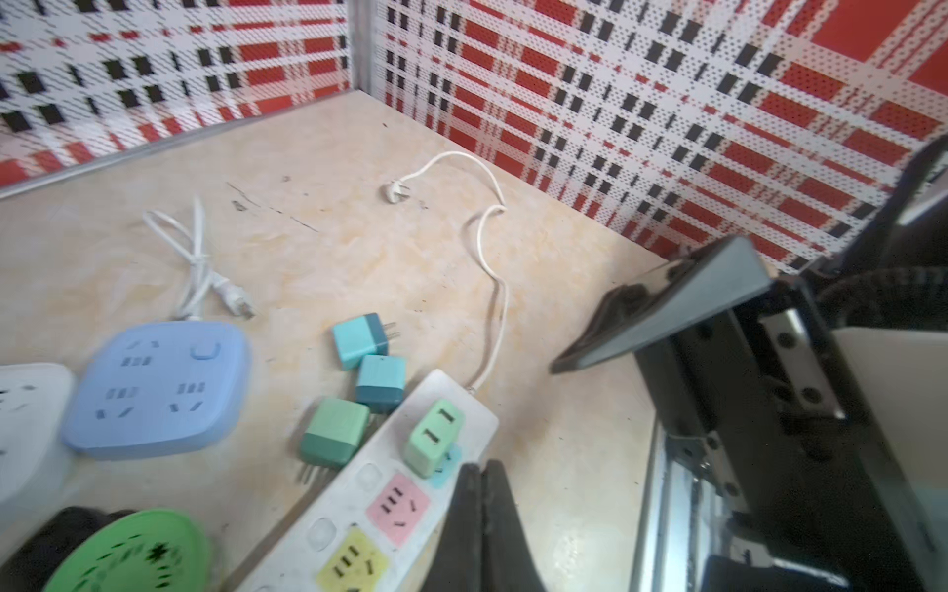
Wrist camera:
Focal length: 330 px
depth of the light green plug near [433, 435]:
23.6 cm
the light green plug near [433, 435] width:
2.9 cm
